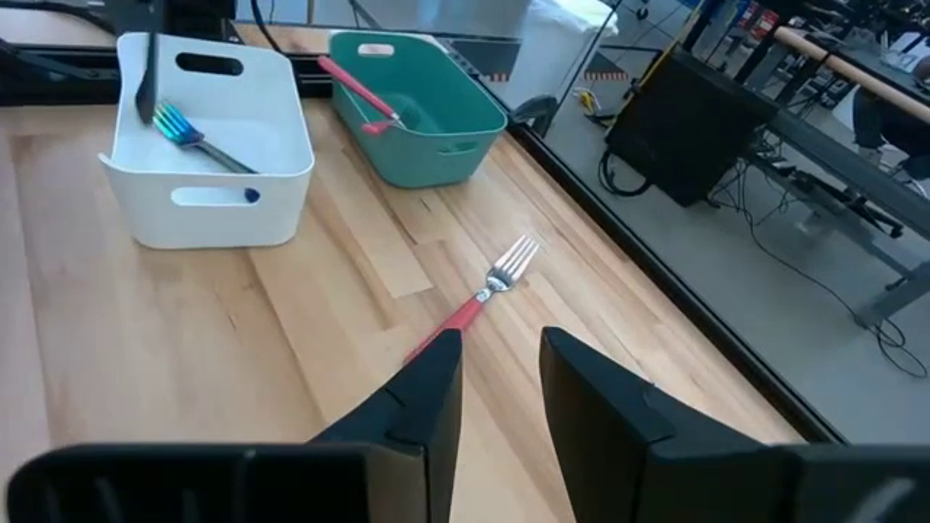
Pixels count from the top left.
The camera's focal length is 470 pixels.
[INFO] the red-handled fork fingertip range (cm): 30.9
